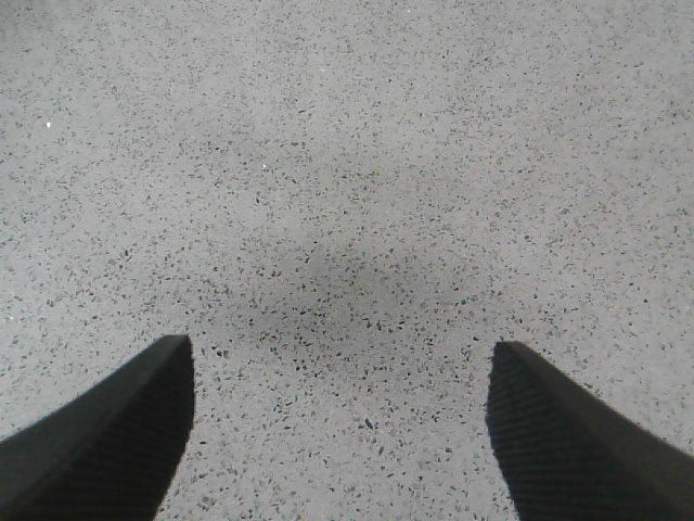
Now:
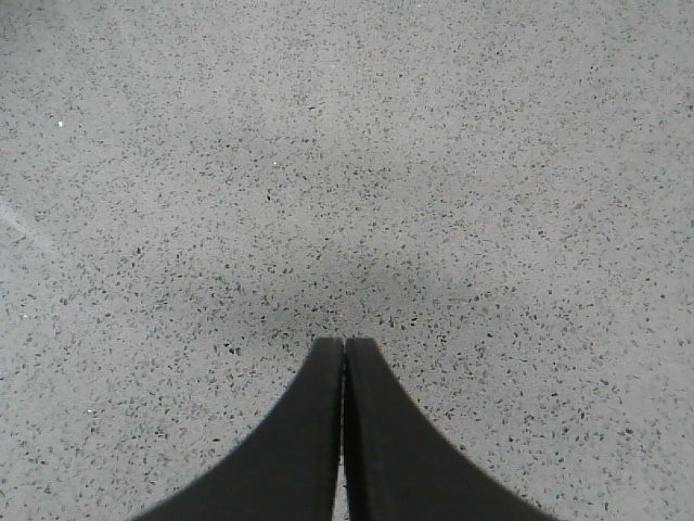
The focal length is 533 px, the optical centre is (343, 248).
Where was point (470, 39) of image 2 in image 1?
[458, 45]
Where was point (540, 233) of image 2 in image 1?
[526, 238]
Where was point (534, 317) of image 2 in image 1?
[519, 321]
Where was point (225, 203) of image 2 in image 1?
[213, 206]
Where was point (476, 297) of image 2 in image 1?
[463, 301]
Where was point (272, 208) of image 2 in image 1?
[261, 211]
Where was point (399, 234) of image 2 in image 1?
[387, 238]
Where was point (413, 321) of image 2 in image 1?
[401, 325]
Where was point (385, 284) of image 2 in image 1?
[373, 288]
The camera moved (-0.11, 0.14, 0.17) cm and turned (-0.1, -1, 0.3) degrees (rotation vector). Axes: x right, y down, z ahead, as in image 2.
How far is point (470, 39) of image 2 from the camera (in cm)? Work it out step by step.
Match in image 1: (458, 45)
Lens distortion: small
Without the rotation = (458, 45) rotated by (0.1, 1, -0.3) degrees = (467, 43)
Parallax in y = 43 - 39 = 4 px, too small to triangulate
Depth ≈ 36.5 cm
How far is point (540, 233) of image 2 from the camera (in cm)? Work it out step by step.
Match in image 1: (526, 238)
Lens distortion: small
Without the rotation = (526, 238) rotated by (0.1, 1, -0.3) degrees = (536, 236)
Parallax in x = 536 - 540 = -4 px, too small to triangulate
Depth ≈ 30.5 cm
